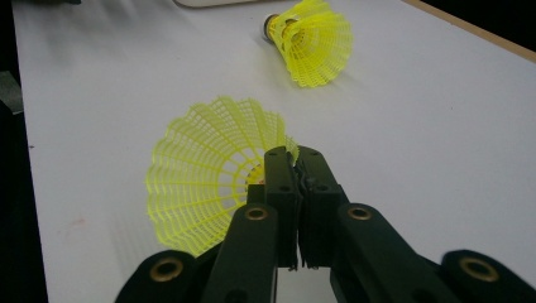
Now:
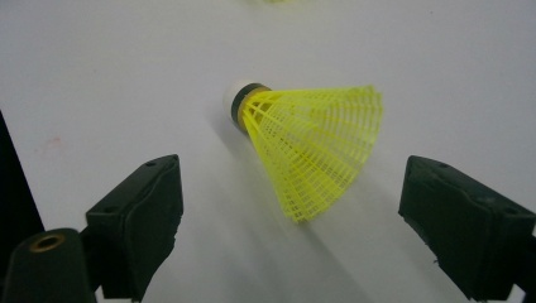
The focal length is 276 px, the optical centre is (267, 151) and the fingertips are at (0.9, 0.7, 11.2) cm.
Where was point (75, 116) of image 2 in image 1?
[103, 196]
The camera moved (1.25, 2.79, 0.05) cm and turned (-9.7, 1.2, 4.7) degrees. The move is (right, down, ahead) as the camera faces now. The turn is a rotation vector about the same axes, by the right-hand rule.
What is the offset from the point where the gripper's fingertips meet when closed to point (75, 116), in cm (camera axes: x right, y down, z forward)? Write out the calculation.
Match in image 1: (103, 196)
Lens distortion: small
Corrected for the turn = (103, 196) rotated by (9.7, -1.2, -4.7) degrees = (100, 163)
Disparity in y = 163 − 116 = 47 px
Pixels from centre = 163 − 151 = 12 px
Depth = (focal length × move down − pixels from centre × move ahead) / disparity = (276 × 2.79 − 12 × 0.05) / 47 = (770.04 − 0.6) / 47 = 769.44 / 47 = 16.4 cm
Right of the camera ≈ -11.6 cm
Down from the camera ≈ -2.1 cm
Offset = (right, down, depth) − fingertips = (-11.6, -2.1, 16.4) − (0.9, 0.7, 11.2) = (-12.5, -2.8, 5.2) cm
Between the fingers? no
